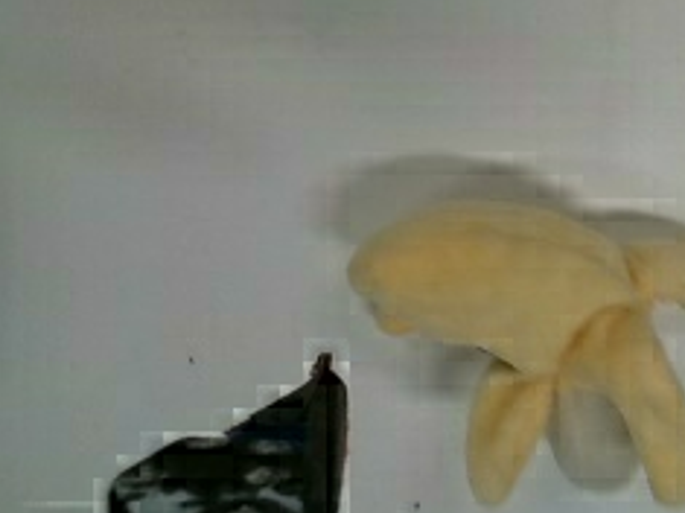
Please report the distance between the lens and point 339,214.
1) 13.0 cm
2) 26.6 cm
2
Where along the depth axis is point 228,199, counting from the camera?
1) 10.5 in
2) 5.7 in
1
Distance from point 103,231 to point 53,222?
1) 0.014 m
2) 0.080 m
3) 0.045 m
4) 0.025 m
1
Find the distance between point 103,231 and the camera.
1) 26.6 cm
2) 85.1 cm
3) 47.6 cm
1
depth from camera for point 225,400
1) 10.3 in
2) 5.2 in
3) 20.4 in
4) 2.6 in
1
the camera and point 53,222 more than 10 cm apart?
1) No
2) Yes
2
